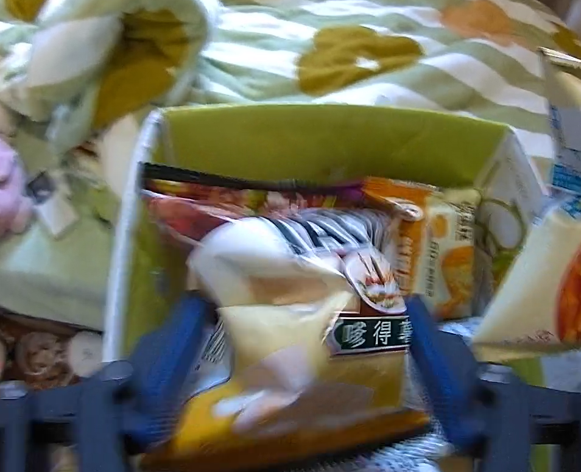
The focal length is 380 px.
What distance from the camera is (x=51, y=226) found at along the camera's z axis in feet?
1.75

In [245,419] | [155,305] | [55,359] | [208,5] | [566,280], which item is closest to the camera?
[245,419]

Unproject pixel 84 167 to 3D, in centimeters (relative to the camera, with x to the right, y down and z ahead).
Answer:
(-31.3, -9.7, 49.9)

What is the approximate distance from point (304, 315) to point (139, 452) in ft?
0.17

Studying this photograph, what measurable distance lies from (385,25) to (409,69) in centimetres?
20.4

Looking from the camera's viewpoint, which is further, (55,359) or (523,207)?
(55,359)

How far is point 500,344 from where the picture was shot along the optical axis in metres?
0.12

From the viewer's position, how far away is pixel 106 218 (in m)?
0.54

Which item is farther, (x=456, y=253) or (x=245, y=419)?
(x=456, y=253)

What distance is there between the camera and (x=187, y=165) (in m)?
0.23

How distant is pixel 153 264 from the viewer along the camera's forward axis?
20.2 cm

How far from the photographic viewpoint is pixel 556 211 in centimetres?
11.0

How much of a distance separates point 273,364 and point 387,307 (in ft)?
0.11

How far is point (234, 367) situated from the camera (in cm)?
9.3

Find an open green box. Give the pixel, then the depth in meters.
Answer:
(320,134), 0.234 meters

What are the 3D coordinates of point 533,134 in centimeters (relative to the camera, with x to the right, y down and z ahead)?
(50.0, -19.9, 63.3)

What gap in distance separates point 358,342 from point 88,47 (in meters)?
0.41

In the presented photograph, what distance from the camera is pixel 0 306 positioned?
61.7cm
